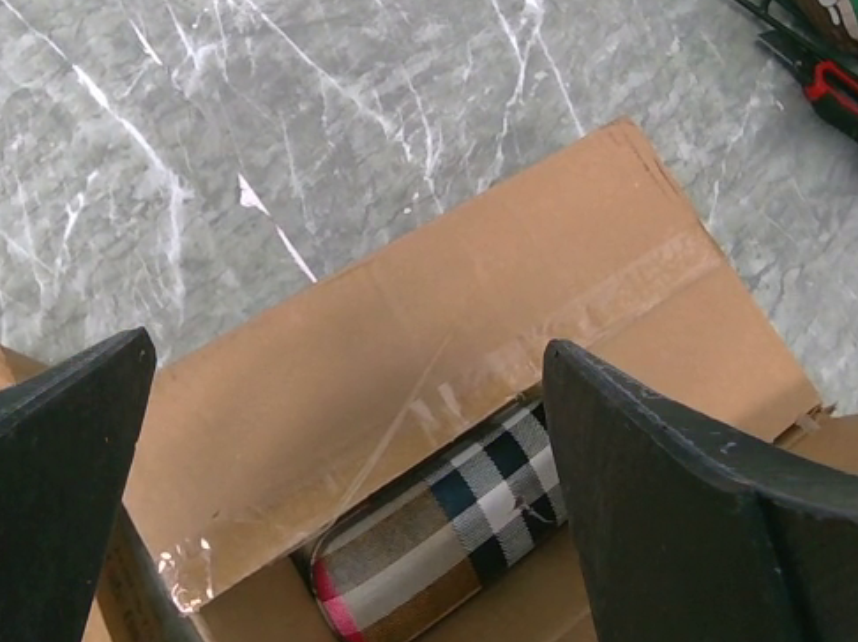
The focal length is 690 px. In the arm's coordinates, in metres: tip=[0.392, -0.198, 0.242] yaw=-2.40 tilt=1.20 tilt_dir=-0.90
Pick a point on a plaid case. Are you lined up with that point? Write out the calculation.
Plaid case: at (419, 549)
Where the gripper would land if lowered straight down: (304, 413)
Offset right in the image ≈ 0.059 m
Offset up in the image ≈ -0.053 m
Image right, in the arm's axes = (cos(yaw), sin(yaw)) = (cos(-2.40), sin(-2.40)) = (-0.737, -0.675)
Image up, in the arm's axes = (-sin(yaw), cos(yaw)) = (0.675, -0.737)
Move = offset right × image right + offset up × image up = 0.059 × (-0.737, -0.675) + (-0.053) × (0.675, -0.737) = (-0.079, -0.001) m
Goal = tip + move = (0.392, -0.198) + (-0.079, -0.001) = (0.313, -0.199) m
Distance to move = √((-0.079)² + (-0.001)²) = 0.079 m
Lined up (within 0.02 m)? 0.079 ≥ 0.02, so no
